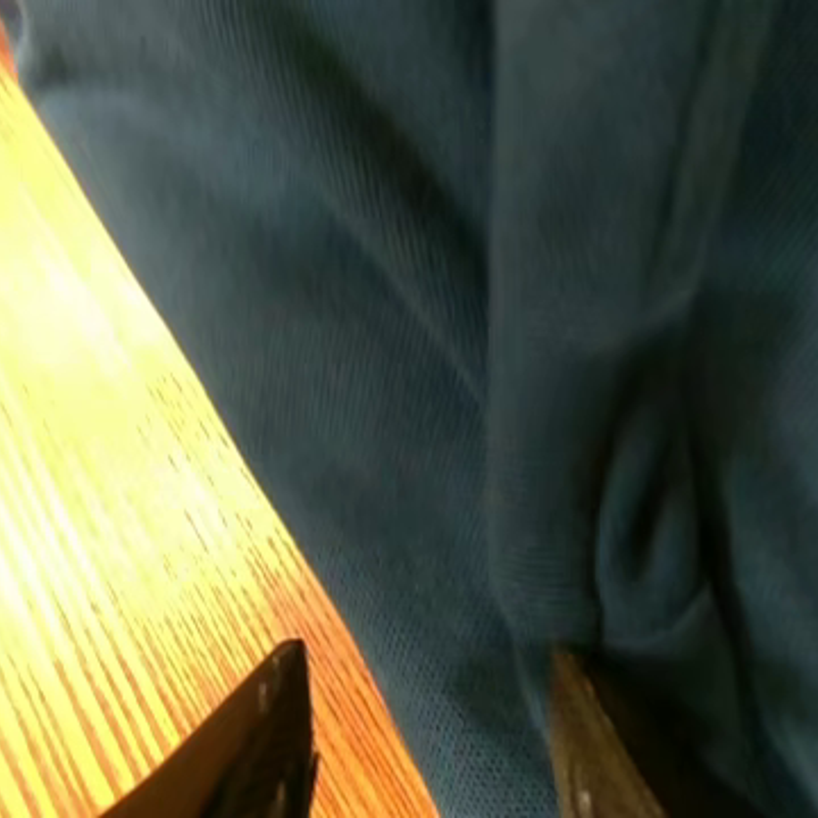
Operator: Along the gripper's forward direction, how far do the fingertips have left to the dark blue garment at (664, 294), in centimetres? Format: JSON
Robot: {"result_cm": 2.0}
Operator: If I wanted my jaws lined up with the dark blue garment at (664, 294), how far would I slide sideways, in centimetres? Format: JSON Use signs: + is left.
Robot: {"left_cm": -2.8}
